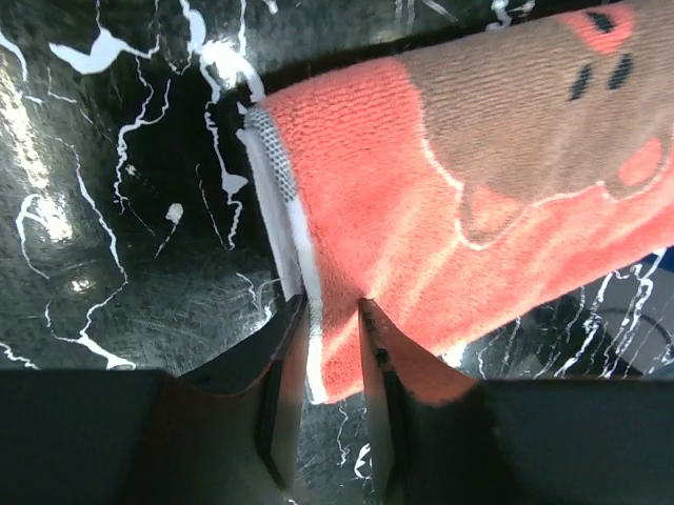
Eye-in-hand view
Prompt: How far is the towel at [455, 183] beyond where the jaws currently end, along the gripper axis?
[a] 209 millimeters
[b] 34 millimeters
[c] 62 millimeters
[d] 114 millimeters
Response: b

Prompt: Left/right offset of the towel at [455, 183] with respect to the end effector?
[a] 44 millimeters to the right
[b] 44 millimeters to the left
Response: a

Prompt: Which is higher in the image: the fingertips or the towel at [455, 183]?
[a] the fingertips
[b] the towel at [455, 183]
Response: b

